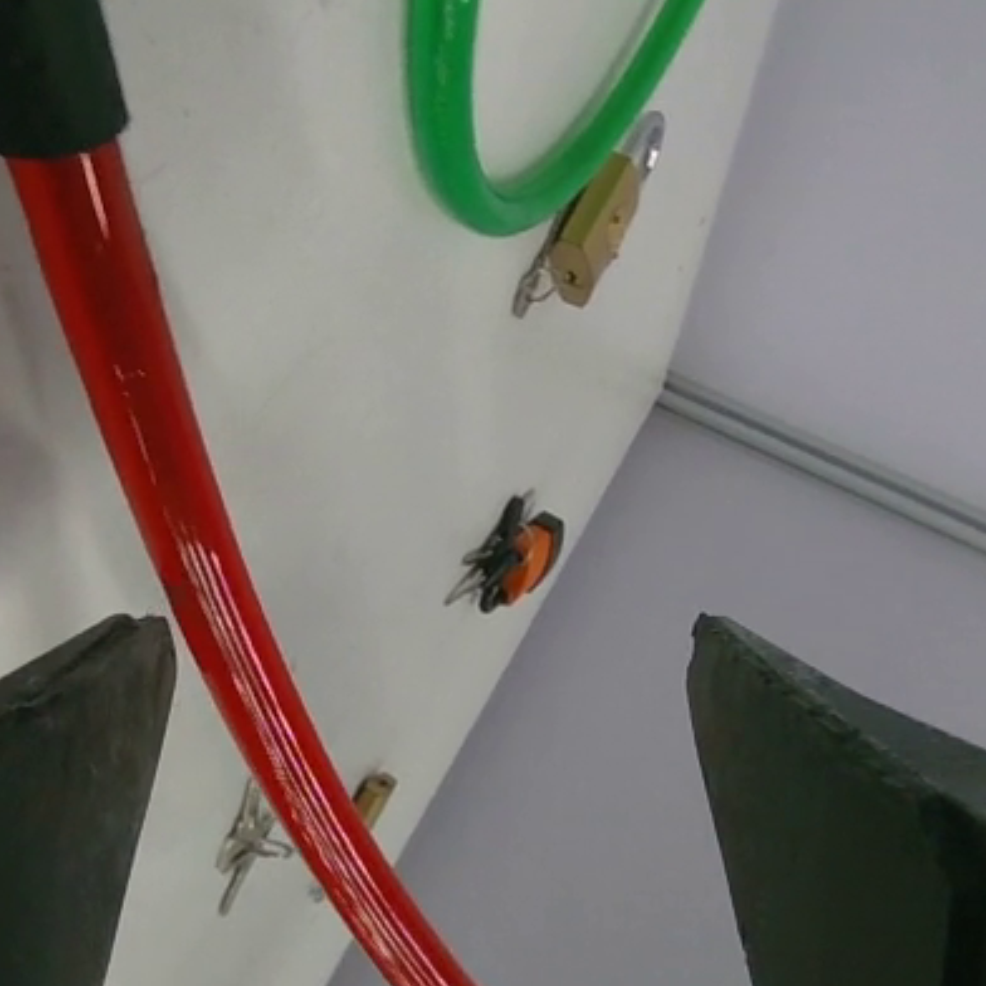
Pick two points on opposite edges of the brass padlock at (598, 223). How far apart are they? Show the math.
Actual size: about 5.3 cm
Edges: (556, 289), (638, 162)
Size in the image = sqrt((638 - 556)^2 + (289 - 162)^2) = 151 px
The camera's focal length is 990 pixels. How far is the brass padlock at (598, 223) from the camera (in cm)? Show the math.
Depth = focal length * actual size / size in the image = 990 * 5.3 / 151 = 34.7 cm
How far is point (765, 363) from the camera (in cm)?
85.7
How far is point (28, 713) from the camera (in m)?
0.100
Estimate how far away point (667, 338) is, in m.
0.760
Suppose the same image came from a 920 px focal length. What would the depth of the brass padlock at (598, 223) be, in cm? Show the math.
Depth = focal length * actual size / size in the image = 920 * 5.3 / 151 = 32.3 cm
